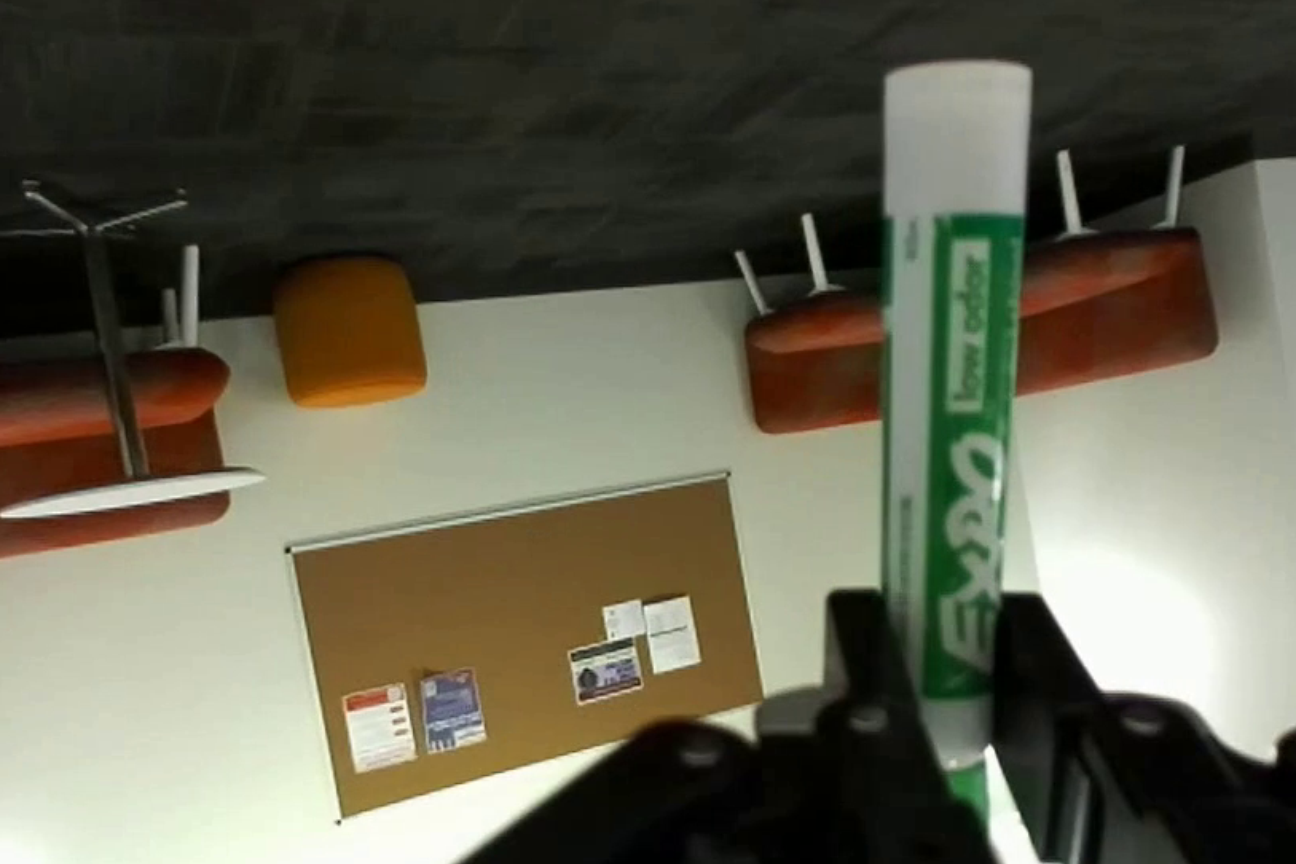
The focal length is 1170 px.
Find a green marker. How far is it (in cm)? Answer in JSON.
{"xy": [955, 106], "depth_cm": 13.4}
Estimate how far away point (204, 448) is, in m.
3.741
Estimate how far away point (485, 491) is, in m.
4.326
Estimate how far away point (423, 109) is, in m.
2.567
